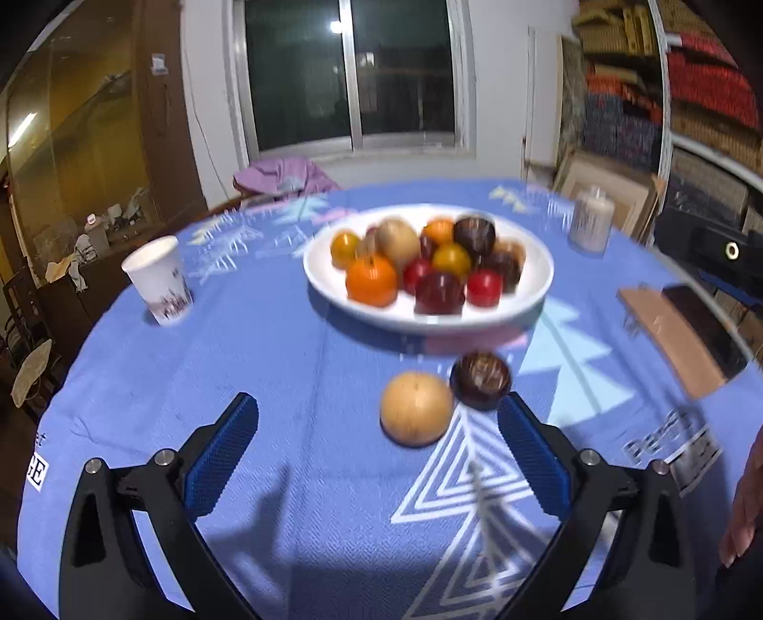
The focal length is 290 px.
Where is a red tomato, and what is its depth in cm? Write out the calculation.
Pixel: (486, 285)
Opposite edges: (484, 269), (484, 307)
Size in pixels = 307 - 269 = 38 px
Physical size ≈ 3.3 cm
Distance = focal length × physical size / size in pixels = 290 × 3.3 / 38 = 25.2 cm
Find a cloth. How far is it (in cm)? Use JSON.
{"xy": [287, 175], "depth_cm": 100.2}
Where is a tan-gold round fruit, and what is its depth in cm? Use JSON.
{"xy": [417, 401], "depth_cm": 15.7}
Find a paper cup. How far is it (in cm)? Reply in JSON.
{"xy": [155, 265], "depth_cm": 23.2}
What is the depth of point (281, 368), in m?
0.22
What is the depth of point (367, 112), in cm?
121.5
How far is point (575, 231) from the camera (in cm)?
34.7
